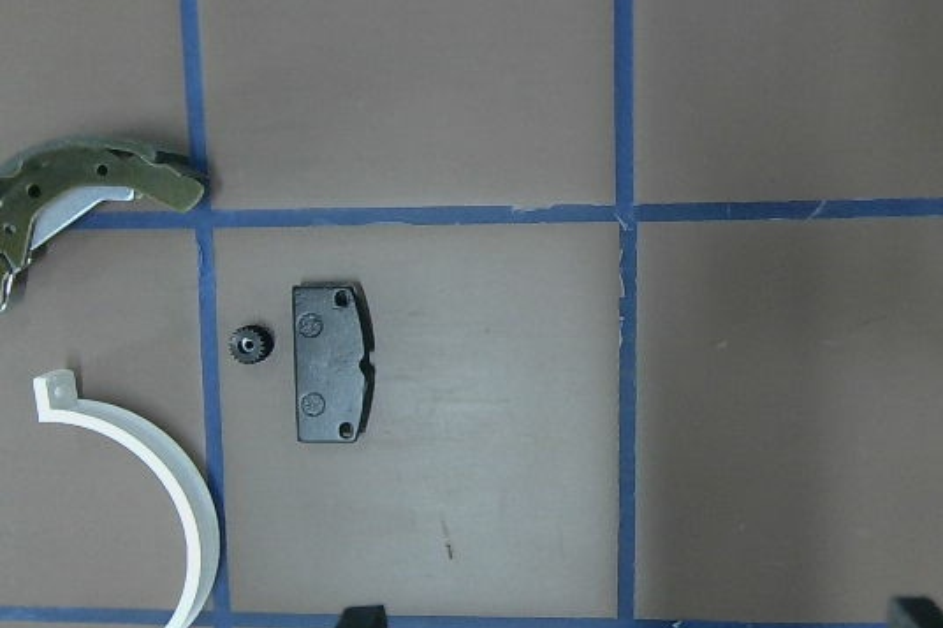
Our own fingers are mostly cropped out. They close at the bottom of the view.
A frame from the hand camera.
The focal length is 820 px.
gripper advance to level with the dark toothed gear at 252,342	30.5 centimetres
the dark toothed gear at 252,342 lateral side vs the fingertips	left
